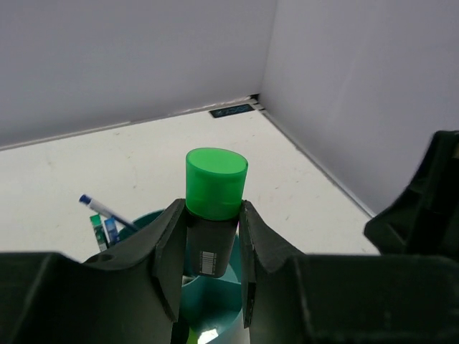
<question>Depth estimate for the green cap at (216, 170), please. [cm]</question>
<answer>11.9 centimeters.</answer>
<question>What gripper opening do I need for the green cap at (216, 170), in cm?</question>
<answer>2.6 centimeters.</answer>
